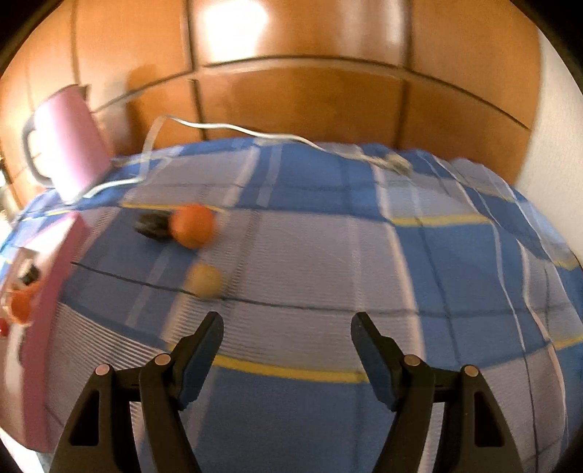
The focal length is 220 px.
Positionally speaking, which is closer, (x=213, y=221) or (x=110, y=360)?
(x=110, y=360)

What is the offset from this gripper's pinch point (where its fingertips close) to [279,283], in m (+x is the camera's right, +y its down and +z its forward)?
(-0.006, -0.014, 0.037)

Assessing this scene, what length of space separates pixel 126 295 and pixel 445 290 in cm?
27.3

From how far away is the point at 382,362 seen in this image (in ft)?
0.231

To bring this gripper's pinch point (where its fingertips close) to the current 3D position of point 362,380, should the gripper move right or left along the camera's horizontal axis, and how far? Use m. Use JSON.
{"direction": "right", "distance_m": 0.044}

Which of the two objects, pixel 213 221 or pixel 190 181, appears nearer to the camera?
pixel 213 221

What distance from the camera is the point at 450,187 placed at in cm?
26.8

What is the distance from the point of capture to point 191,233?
0.175 meters

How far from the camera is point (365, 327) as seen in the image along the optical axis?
9.2 centimetres

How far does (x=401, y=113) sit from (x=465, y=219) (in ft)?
0.849

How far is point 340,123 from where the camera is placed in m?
0.351

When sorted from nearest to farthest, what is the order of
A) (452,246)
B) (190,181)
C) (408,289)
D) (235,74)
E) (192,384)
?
1. (192,384)
2. (408,289)
3. (452,246)
4. (190,181)
5. (235,74)

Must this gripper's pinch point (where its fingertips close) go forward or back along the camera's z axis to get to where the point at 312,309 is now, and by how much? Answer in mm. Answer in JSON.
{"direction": "forward", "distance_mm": 22}

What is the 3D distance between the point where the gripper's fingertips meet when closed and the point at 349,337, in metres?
0.044

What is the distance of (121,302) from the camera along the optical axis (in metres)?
0.150

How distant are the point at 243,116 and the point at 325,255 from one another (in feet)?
1.103

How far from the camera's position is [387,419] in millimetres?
93

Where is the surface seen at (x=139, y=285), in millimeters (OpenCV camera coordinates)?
(-128, 27, 164)

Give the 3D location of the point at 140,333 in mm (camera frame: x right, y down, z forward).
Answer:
(-108, 59, 133)

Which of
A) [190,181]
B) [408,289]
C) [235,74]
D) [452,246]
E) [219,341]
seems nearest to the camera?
[219,341]

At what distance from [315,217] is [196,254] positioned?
0.117m

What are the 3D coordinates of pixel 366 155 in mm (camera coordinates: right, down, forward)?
(130, -161, 324)

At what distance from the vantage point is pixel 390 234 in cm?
20.1

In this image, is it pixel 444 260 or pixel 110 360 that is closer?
pixel 110 360

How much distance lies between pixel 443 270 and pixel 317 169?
0.613 ft

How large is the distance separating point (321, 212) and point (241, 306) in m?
0.127

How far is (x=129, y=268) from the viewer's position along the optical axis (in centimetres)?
17.6
